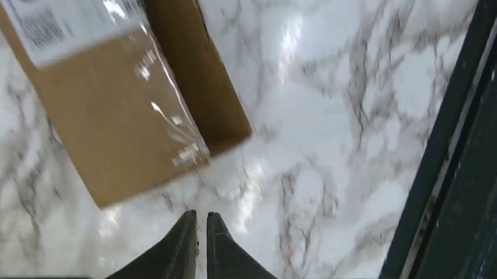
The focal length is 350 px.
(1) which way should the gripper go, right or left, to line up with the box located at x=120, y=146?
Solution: left
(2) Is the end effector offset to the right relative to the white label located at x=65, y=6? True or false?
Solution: True.
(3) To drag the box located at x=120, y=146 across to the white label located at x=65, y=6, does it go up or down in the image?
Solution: up
